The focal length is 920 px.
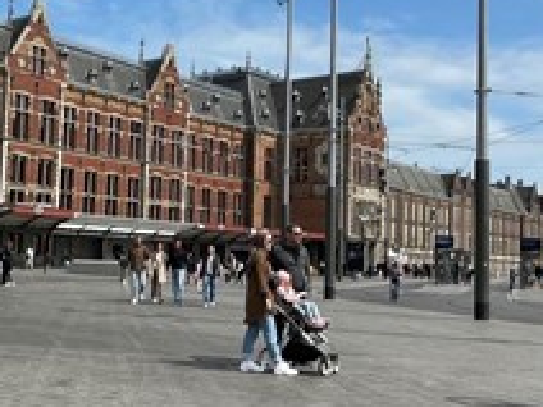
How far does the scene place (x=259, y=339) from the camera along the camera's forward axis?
11.7 metres

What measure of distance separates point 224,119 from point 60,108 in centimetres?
1794

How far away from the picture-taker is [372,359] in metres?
12.3

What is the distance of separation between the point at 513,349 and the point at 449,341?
1189 mm

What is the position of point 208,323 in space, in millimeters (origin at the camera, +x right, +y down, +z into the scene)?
(-1266, 2309, 17707)

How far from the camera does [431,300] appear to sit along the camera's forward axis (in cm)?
3322

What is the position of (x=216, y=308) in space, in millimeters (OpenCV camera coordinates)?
(-1459, 2626, 23100)

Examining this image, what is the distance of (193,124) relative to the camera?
69422 millimetres

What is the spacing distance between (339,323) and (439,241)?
41963mm

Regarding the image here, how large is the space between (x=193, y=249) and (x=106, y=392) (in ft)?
194

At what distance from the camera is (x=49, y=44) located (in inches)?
2258

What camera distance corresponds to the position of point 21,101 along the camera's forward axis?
55.3 meters

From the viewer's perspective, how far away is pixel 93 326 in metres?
15.4

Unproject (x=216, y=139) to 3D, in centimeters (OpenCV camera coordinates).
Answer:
(-454, -497, 7182)

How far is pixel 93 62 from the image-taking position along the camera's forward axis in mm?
63152

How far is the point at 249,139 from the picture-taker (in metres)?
75.1
